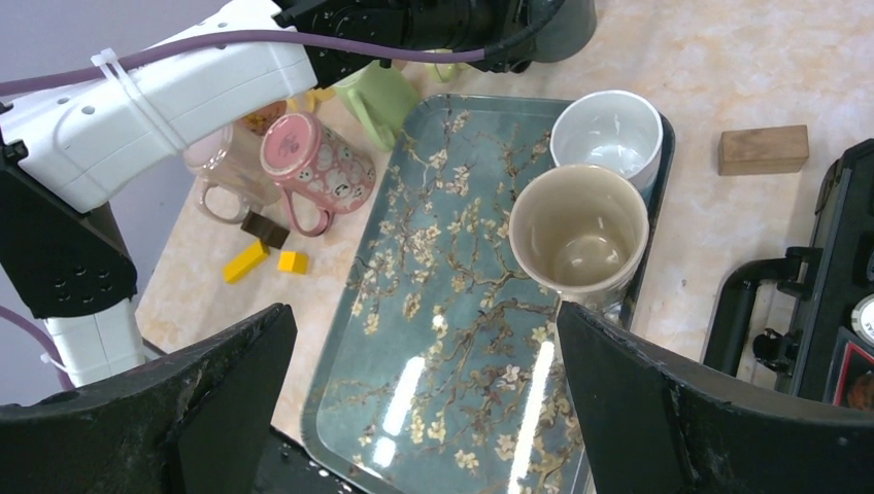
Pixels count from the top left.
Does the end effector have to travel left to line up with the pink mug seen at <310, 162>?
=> Yep
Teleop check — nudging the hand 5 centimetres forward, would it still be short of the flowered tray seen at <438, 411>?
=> Yep
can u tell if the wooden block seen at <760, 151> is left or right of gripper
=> The answer is right.
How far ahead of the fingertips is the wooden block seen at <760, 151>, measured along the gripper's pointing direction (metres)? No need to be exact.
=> Around 0.22 metres to go.
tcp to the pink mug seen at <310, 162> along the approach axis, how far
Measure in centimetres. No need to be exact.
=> Around 30 centimetres forward.
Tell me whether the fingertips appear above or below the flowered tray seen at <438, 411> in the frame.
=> In the frame, the fingertips are above the flowered tray seen at <438, 411>.
